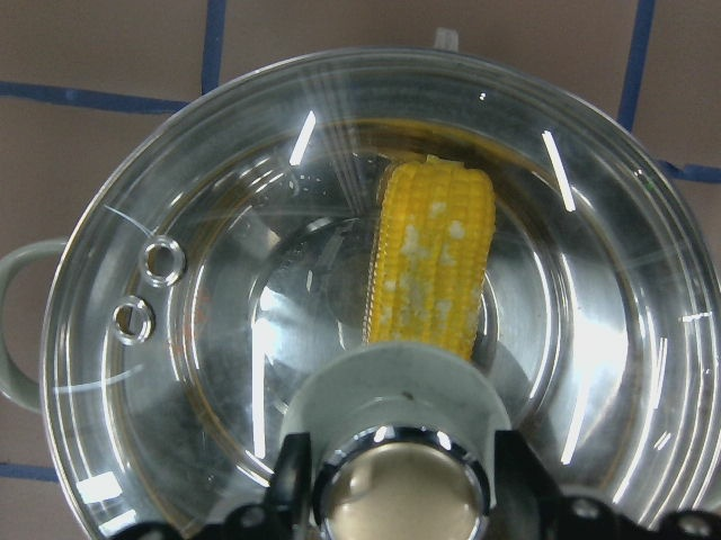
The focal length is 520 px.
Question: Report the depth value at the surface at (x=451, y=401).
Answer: around 156 millimetres

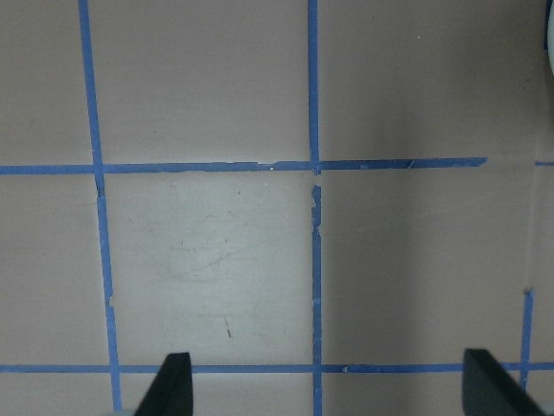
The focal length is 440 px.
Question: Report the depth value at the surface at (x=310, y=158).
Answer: around 481 millimetres

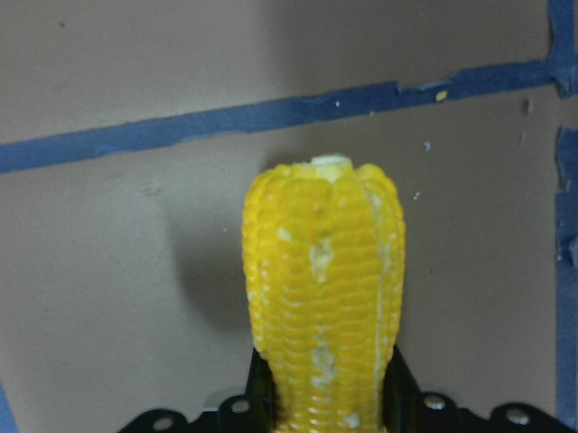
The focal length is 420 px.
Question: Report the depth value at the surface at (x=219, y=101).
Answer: around 151 millimetres

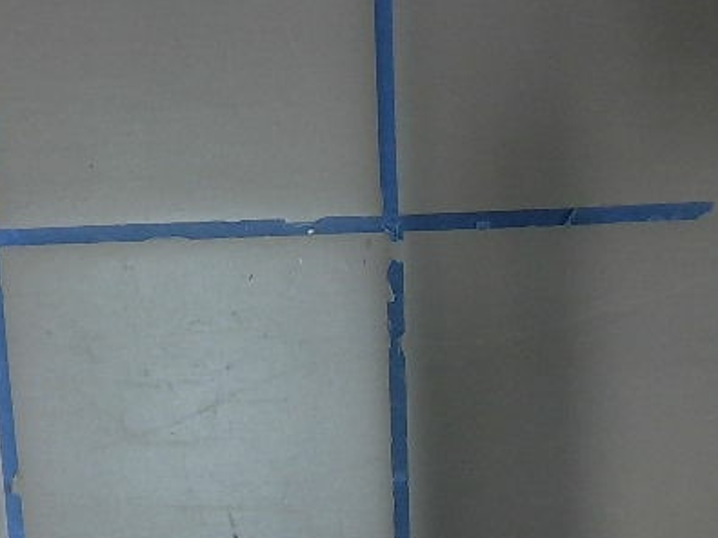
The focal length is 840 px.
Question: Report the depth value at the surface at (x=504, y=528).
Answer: around 517 millimetres

